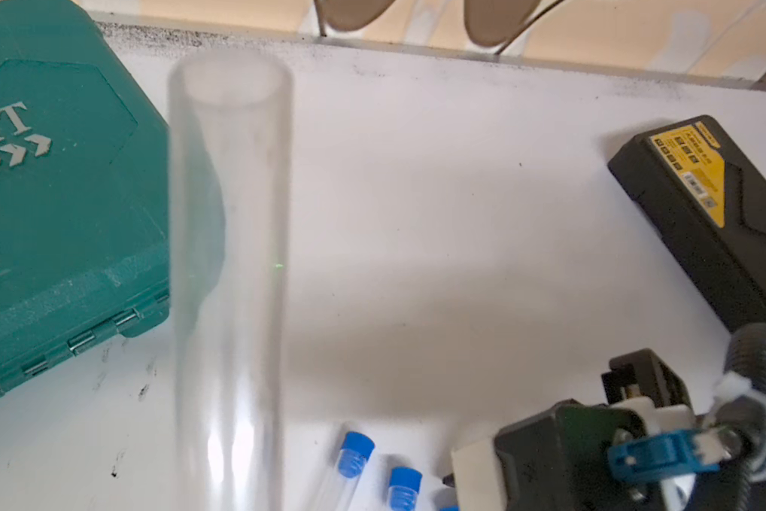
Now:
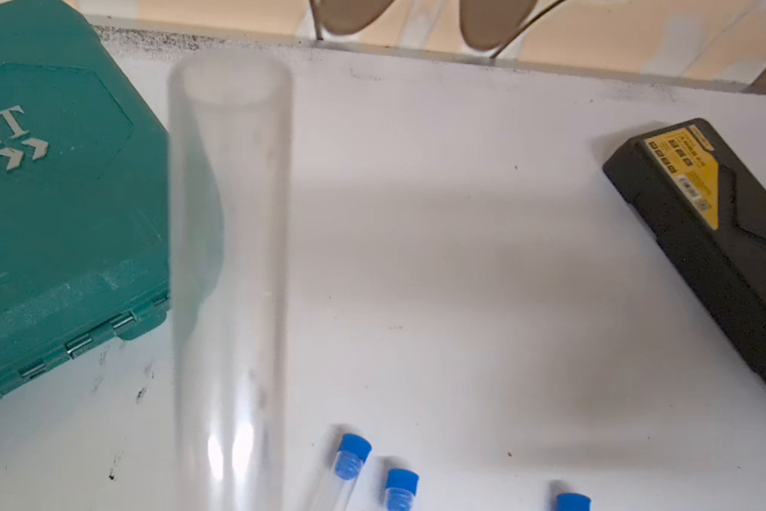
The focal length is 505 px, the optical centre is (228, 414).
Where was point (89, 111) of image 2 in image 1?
[91, 107]
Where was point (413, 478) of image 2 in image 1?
[416, 476]
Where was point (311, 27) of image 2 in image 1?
[315, 23]
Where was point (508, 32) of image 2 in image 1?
[513, 29]
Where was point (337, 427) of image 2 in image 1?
[341, 424]
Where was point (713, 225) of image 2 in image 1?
[719, 222]
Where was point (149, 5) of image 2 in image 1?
[152, 1]
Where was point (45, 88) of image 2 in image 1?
[48, 84]
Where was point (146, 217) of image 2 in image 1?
[149, 213]
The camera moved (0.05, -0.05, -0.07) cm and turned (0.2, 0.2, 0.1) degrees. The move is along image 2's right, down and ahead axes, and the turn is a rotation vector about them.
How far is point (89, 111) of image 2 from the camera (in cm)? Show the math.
Match in image 1: (91, 107)
Lens distortion: small, but non-square pixels can throw off triangulation
Depth by eye ≈ 26.5 cm
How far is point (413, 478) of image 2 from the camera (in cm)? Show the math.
Match in image 1: (416, 476)
Lens distortion: small
With the camera's turn undone = (416, 476) rotated by (-0.2, -0.2, -0.1) degrees = (414, 477)
Parallax in x = 414 - 413 = 1 px, too small to triangulate
Depth by eye ≈ 26.8 cm
